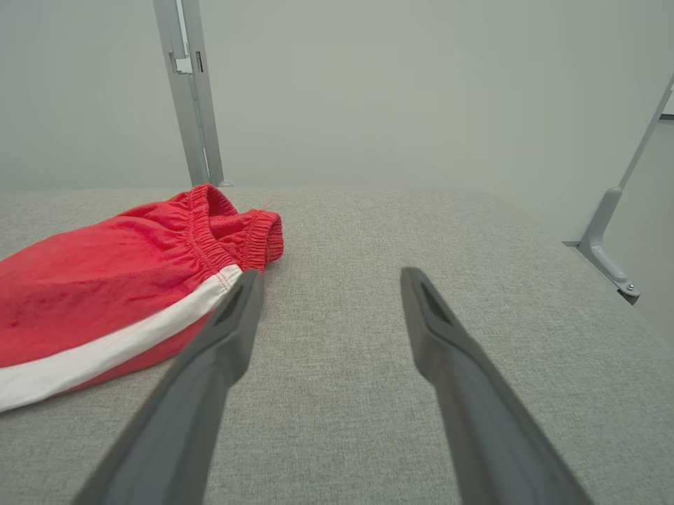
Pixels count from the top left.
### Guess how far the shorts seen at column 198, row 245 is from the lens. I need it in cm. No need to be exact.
Maybe 23 cm.

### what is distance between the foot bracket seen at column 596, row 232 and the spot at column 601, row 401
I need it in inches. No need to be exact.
That's roughly 36 in.

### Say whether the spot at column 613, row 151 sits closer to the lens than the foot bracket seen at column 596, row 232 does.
Yes

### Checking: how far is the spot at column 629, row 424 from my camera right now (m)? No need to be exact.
0.22 m, roughly.

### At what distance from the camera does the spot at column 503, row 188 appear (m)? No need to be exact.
0.85 m.

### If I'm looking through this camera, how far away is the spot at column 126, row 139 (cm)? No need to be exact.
It's 65 cm away.

